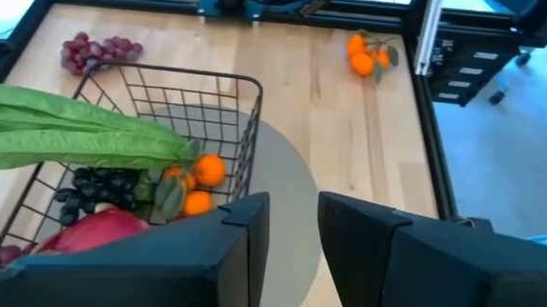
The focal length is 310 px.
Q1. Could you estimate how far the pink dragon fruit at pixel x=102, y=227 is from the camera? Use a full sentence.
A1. In this image, the depth of the pink dragon fruit at pixel x=102, y=227 is roughly 31.2 cm.

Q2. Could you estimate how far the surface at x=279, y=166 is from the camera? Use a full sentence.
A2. In this image, the depth of the surface at x=279, y=166 is roughly 47.6 cm.

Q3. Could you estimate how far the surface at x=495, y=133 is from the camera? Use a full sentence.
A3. In this image, the depth of the surface at x=495, y=133 is roughly 149.1 cm.

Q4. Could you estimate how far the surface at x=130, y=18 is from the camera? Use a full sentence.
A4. In this image, the depth of the surface at x=130, y=18 is roughly 61.8 cm.

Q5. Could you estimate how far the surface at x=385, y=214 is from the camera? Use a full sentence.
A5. In this image, the depth of the surface at x=385, y=214 is roughly 7.1 cm.

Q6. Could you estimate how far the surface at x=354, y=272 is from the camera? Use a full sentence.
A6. In this image, the depth of the surface at x=354, y=272 is roughly 7.9 cm.

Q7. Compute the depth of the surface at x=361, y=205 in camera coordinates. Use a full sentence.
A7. The surface at x=361, y=205 is at a depth of 8.2 cm.

